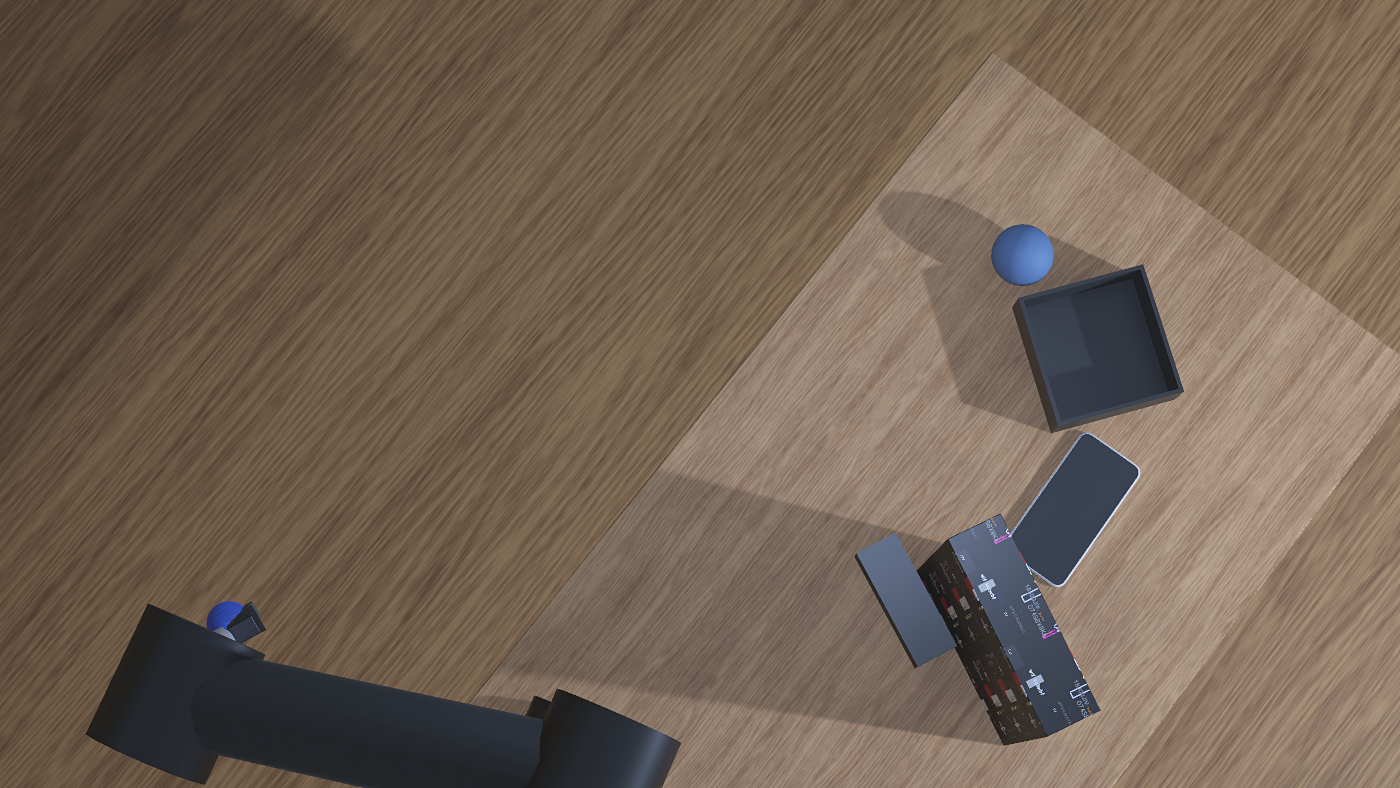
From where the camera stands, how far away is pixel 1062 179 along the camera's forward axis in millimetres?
2440

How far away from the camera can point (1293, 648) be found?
3275 mm

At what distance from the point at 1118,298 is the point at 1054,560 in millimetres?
298

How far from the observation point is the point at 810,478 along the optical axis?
2376 mm

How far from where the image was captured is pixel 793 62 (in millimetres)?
3437

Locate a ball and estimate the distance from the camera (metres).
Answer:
(1022,255), 2.356 metres

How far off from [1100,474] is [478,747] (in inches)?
38.46

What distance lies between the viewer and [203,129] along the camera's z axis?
134.25 inches

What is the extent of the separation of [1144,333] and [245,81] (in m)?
1.619

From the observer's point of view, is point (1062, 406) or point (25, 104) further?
point (25, 104)

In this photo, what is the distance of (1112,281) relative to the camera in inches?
94.47

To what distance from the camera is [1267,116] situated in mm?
3427

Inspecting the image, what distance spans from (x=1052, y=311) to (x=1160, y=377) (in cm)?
13.6

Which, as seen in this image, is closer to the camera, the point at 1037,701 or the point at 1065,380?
the point at 1037,701

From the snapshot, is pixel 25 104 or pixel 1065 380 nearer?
pixel 1065 380

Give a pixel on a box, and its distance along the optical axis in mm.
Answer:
(1006, 634), 2064 mm

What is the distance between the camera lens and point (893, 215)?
2.431 meters

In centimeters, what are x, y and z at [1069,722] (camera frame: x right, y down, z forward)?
(34.2, 30.4, 204.9)

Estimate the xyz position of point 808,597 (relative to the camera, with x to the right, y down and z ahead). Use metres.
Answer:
(0.115, 0.216, 2.352)
